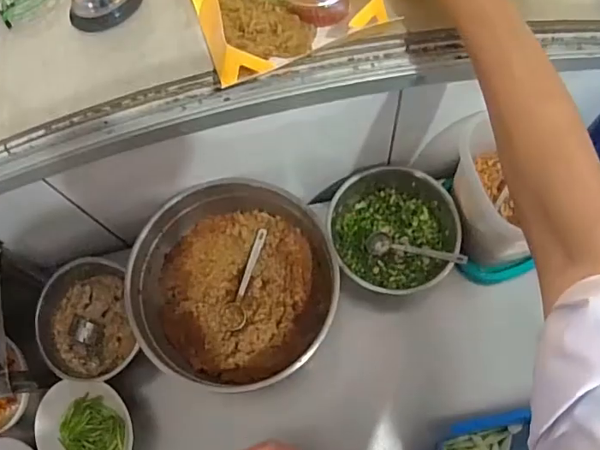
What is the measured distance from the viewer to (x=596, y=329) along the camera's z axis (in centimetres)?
25.7

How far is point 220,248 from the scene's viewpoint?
2.385 feet

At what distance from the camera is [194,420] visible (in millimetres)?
732

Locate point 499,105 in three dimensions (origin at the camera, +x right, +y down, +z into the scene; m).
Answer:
(0.143, -0.090, 0.357)

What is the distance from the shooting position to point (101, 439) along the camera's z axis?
2.191 feet

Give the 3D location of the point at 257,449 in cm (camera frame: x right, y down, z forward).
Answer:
(-4.0, 21.6, 47.3)

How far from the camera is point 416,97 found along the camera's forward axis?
0.70 m

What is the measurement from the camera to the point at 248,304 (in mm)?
718

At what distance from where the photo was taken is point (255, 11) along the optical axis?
45.2cm

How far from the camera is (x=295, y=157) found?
29.95 inches

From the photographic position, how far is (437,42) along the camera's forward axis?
476mm
